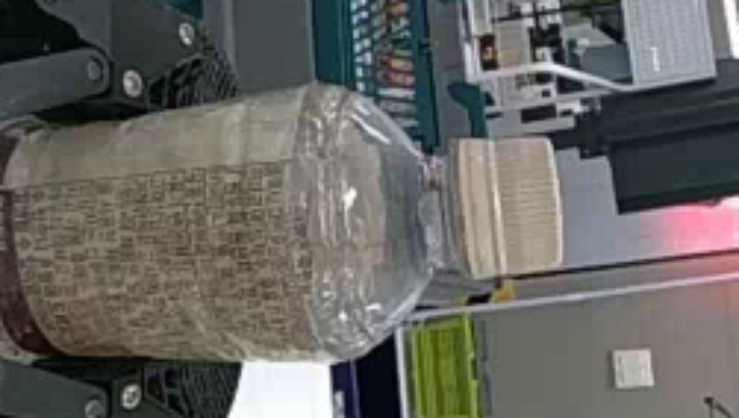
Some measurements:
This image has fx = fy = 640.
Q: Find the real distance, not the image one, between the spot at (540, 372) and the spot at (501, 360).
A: 0.14 m
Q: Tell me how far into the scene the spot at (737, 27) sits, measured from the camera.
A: 5.37 m
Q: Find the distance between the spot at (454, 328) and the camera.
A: 1.94 m
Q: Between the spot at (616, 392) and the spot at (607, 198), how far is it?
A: 0.66 m
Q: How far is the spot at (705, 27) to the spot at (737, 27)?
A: 4.82 m
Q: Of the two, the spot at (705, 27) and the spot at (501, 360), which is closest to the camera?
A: the spot at (705, 27)
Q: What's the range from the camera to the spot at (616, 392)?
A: 2.00 m
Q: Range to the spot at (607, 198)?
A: 2.09 m
